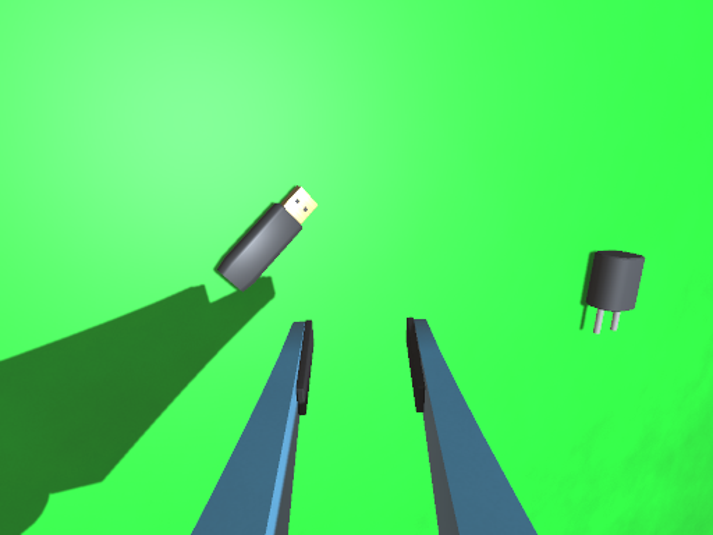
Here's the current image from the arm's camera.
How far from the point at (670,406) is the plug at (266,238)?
16.4 inches.
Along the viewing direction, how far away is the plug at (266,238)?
8.6 inches.
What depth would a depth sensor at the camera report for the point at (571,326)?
13.9 inches.
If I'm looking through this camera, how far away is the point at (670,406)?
17.9 inches.
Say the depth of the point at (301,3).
8.3 inches.
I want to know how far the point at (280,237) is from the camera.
8.7 inches.
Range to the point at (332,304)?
9.9 inches.
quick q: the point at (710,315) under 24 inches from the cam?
Yes.
